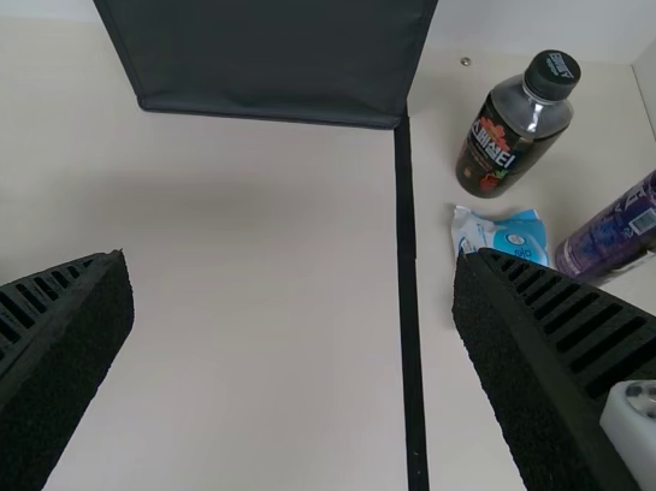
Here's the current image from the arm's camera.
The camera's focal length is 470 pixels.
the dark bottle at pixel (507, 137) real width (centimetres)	7
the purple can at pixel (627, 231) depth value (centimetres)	39
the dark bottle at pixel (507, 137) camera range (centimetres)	42
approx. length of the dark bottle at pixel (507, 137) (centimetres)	16
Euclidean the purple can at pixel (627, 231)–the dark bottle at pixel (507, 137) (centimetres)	13
